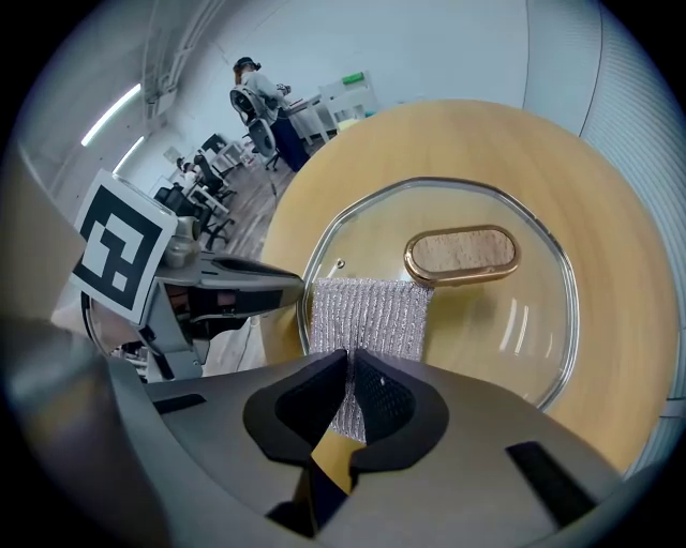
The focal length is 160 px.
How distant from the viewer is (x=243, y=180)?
2.68 meters

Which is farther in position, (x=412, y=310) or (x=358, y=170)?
(x=358, y=170)

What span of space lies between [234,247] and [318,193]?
2.01m

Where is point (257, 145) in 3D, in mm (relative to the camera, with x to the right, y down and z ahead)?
(-1075, -1492, 1431)

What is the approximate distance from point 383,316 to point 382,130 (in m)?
0.44

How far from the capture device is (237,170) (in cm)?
328.8

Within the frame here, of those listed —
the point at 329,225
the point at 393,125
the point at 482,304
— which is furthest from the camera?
the point at 393,125

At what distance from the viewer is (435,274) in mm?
85

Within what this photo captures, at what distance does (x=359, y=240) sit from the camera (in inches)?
7.78

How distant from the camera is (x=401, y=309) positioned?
0.363 feet

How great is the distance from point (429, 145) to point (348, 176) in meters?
0.17

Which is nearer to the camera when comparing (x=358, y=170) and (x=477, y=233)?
(x=477, y=233)

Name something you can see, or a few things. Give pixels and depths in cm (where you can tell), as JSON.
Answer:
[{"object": "silver scrubbing cloth", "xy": [368, 310], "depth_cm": 11.9}, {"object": "lid", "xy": [515, 310]}, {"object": "handle", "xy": [462, 252], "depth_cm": 8.4}]

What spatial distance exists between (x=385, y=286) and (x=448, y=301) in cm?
7.1

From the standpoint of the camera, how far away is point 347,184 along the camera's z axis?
0.26 m

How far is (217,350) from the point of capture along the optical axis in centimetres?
119.6

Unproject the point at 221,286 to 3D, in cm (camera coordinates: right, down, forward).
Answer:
(-9.2, 0.9, 9.8)

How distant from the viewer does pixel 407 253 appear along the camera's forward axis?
9.6cm
